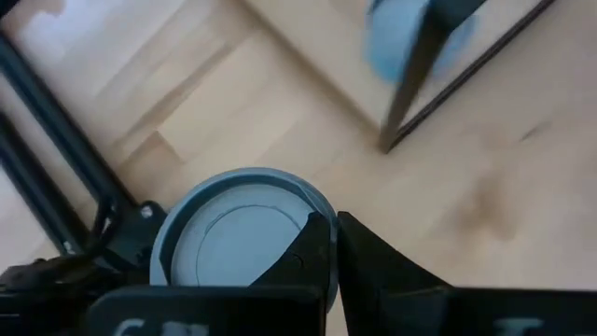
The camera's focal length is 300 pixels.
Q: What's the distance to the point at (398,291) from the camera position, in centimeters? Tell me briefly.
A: In this image, the depth of the point at (398,291) is roughly 5.6 centimeters.
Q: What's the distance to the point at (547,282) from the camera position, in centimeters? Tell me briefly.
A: In this image, the depth of the point at (547,282) is roughly 22.3 centimeters.
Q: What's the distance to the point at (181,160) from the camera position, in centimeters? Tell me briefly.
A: In this image, the depth of the point at (181,160) is roughly 28.3 centimeters.
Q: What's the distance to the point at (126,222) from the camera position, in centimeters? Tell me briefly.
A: In this image, the depth of the point at (126,222) is roughly 26.6 centimeters.
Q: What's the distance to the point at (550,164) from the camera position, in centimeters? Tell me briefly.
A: In this image, the depth of the point at (550,164) is roughly 23.1 centimeters.
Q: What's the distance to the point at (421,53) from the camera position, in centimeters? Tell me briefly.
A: In this image, the depth of the point at (421,53) is roughly 11.4 centimeters.
